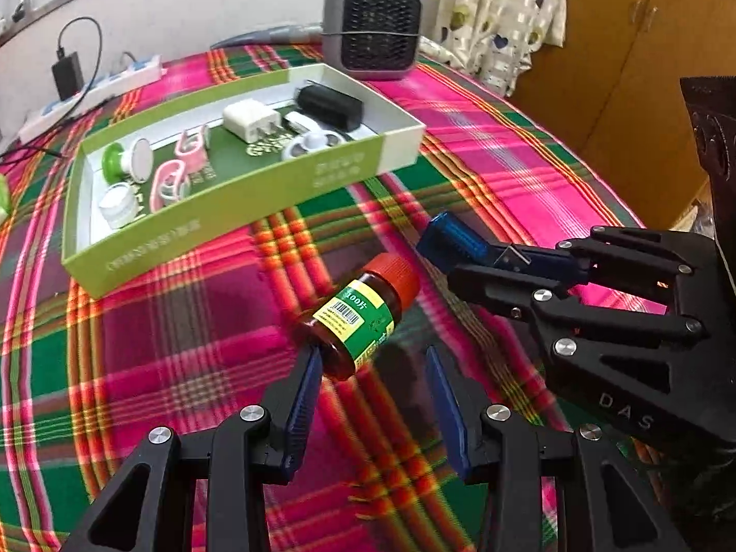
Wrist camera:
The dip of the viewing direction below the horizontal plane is 54°.
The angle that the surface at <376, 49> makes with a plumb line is 6°.
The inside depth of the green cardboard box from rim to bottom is 33 millimetres.
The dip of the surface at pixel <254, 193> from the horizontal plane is 88°.
